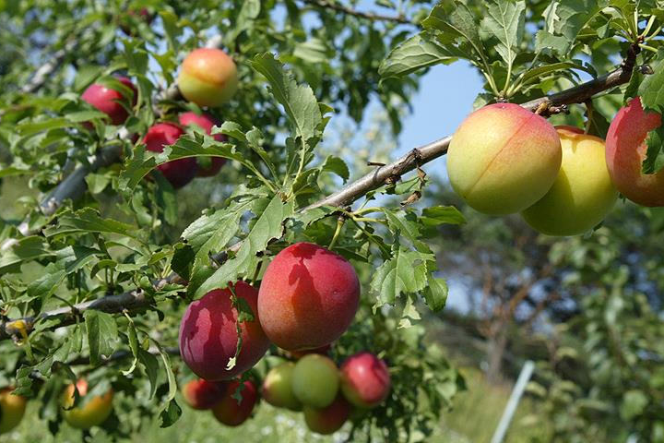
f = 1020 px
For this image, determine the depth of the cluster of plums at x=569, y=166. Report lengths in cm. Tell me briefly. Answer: 45.8 cm from the camera.
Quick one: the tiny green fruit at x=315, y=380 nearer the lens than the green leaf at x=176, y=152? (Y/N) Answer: N
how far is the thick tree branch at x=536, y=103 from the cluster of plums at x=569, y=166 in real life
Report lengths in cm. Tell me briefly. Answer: My estimate is 3.2 cm.
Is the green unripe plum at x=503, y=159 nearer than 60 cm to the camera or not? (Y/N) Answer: Y
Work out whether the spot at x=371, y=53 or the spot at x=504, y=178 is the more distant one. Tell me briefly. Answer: Farther: the spot at x=371, y=53
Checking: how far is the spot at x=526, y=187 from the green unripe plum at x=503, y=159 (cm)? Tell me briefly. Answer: Approximately 1.6 cm.
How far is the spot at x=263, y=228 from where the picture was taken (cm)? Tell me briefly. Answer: Somewhere near 42.9 cm.
